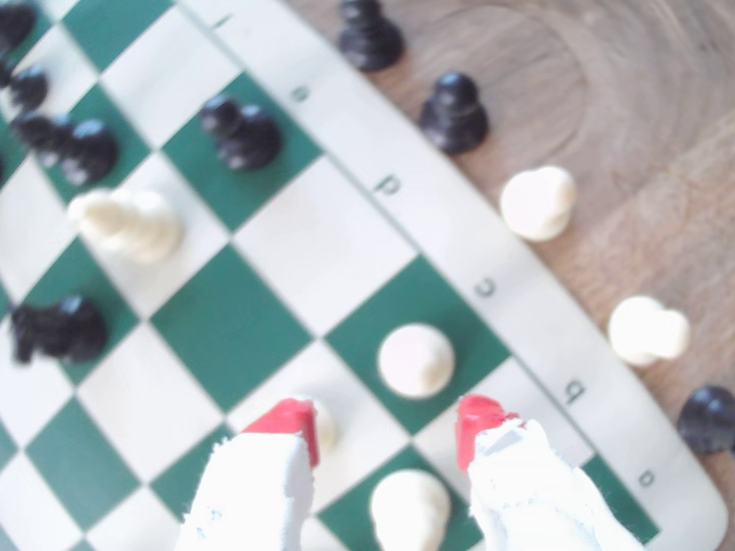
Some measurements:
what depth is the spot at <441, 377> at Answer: 15.9 cm
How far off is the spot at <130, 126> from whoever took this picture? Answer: 18.1 cm
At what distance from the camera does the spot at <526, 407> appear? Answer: 16.5 cm
